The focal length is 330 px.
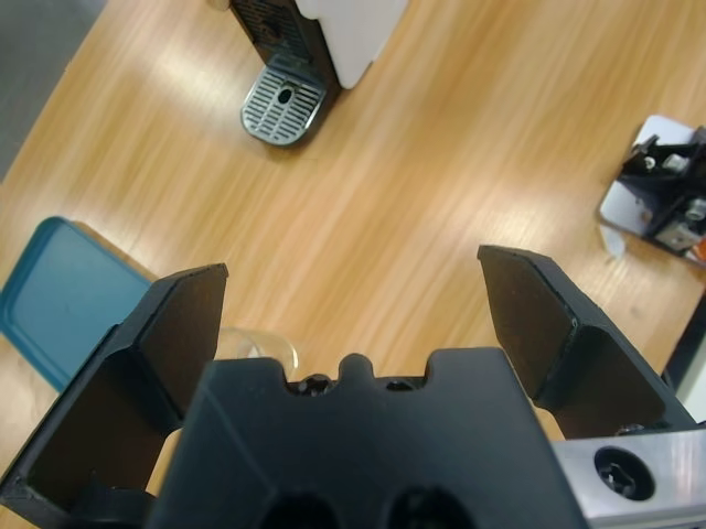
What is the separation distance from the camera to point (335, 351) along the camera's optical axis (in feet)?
1.078

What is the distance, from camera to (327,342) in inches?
13.02

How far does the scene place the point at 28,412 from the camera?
39.1 cm

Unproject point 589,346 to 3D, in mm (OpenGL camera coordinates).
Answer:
(52, -14, -74)

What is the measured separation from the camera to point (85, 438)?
2.45 inches

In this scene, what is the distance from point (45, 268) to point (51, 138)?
0.597 ft

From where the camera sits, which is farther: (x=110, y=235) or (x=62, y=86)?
(x=62, y=86)

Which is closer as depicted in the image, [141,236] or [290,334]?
[290,334]

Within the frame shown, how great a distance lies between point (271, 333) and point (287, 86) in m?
0.260

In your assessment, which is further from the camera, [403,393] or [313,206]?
[313,206]

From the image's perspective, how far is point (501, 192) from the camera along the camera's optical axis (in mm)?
315

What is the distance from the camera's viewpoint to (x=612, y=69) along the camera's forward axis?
1.011ft

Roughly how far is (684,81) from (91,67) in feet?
2.288

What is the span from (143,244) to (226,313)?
0.140 metres

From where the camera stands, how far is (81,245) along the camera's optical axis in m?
0.405

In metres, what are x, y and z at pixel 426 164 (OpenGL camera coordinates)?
(0.067, 0.123, -0.332)

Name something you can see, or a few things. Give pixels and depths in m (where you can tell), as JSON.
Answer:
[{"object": "glass", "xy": [258, 344]}, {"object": "drip tray", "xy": [281, 100], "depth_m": 0.345}]

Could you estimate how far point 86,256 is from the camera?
1.318 ft
